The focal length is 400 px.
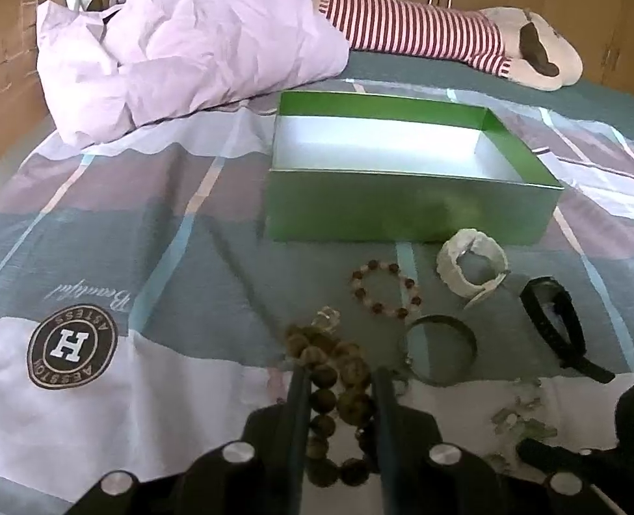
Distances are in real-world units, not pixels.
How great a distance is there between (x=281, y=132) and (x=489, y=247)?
27.7 centimetres

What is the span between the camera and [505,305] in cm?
30.9

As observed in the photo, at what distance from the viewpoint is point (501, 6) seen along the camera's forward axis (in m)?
1.03

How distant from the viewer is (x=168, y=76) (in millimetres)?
499

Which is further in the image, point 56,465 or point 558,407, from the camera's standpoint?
point 558,407

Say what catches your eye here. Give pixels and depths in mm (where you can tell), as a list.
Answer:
- brown wooden bead bracelet [339, 404]
- green open box [404, 209]: 335 mm
- pink quilt [183, 46]: 529 mm

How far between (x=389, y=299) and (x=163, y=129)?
0.40 meters

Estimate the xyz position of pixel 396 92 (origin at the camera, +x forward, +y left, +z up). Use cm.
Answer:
(68.0, -14.3, 30.5)

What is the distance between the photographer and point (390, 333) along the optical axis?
285mm

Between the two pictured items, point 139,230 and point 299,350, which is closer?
point 299,350

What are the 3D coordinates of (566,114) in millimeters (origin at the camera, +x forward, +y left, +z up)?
(735, -555, 331)

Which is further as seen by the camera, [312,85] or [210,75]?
[312,85]

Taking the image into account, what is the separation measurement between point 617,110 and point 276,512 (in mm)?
1323

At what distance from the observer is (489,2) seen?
40.52 inches

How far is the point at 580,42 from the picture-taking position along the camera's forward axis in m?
1.08

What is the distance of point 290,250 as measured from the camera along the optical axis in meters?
0.35

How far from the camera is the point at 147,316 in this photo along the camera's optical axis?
271mm

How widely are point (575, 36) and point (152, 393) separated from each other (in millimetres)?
1611
